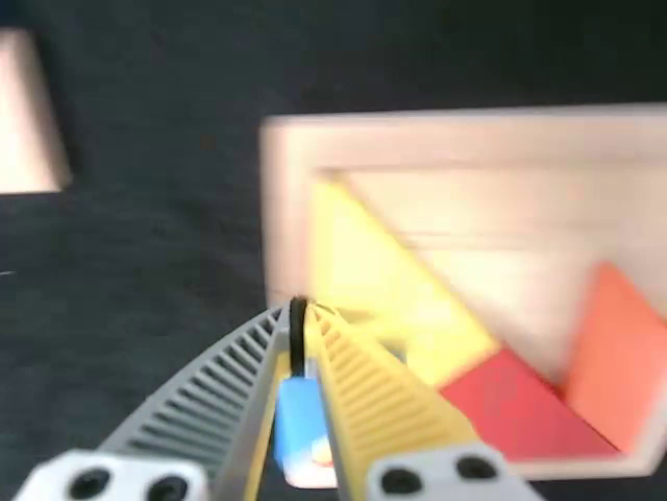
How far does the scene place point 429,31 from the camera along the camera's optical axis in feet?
0.322

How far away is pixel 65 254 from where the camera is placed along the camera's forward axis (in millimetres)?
129

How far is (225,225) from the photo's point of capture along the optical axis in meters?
0.123

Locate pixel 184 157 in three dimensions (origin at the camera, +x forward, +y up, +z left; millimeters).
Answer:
(114, 21, 33)

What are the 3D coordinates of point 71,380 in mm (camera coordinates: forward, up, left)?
(152, -43, 80)

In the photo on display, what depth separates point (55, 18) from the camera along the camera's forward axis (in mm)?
100

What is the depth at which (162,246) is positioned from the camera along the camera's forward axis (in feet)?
0.416

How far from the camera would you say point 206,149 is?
0.372ft

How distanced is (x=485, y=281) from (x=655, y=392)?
0.066 meters

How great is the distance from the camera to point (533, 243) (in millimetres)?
119

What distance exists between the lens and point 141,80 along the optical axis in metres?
0.106

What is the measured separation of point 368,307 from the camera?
0.407 feet

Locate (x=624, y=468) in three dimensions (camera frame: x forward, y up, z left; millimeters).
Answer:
(160, -75, -102)

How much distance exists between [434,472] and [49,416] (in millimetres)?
144

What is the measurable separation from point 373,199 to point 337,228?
1.1 cm

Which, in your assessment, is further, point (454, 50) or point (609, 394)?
point (609, 394)

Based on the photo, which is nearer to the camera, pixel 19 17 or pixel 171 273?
pixel 19 17

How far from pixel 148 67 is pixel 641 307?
0.135 m

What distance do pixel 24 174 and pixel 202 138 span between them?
0.042 metres

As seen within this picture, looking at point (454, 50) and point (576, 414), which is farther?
point (576, 414)
